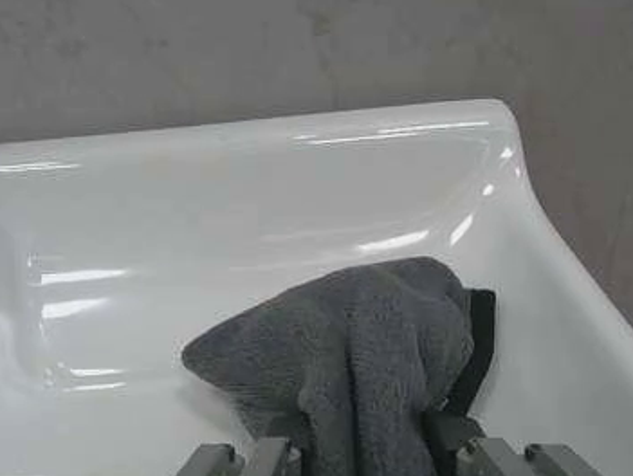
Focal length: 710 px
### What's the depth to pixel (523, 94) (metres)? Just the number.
0.333

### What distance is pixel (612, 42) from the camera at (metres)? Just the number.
0.326

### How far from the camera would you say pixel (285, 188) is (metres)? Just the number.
0.303

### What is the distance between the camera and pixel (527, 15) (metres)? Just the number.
0.314

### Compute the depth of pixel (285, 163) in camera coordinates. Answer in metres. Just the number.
0.304

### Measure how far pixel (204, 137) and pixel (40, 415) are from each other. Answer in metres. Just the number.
0.130

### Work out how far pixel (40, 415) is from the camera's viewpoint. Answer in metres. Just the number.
0.266

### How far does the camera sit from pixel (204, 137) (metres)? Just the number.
0.306

